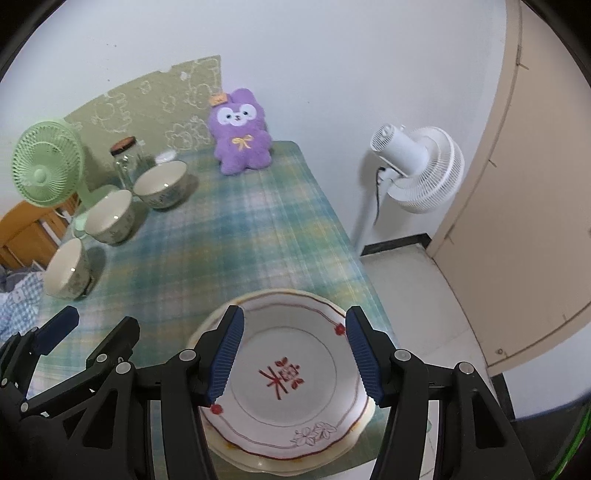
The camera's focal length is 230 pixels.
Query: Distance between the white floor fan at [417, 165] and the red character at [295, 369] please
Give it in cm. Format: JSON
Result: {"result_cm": 59.7}
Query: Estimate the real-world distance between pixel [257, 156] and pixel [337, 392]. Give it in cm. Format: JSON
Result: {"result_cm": 47.7}
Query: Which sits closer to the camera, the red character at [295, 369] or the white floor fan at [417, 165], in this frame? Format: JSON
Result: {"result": "red character"}
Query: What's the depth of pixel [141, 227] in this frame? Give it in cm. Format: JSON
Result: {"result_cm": 39.6}
